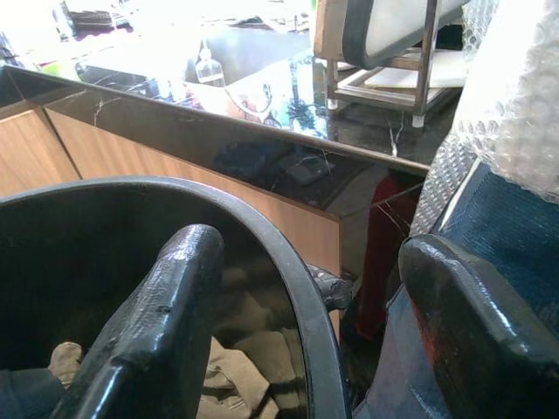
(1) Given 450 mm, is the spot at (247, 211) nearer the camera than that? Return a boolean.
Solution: True
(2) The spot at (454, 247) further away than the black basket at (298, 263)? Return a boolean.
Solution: False
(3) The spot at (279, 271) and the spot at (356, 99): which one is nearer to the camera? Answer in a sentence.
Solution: Of the spot at (279, 271) and the spot at (356, 99), the one in front from the camera's view is the spot at (279, 271).
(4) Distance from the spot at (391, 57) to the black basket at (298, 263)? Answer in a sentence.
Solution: The distance separating the black basket at (298, 263) and the spot at (391, 57) is roughly 287 mm.
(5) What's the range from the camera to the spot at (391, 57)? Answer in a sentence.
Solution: Judging by eye, the spot at (391, 57) is 351 mm from the camera.
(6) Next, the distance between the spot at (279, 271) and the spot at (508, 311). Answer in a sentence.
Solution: The distance from the spot at (279, 271) to the spot at (508, 311) is 97 mm.
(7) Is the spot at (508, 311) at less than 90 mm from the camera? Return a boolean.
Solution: True
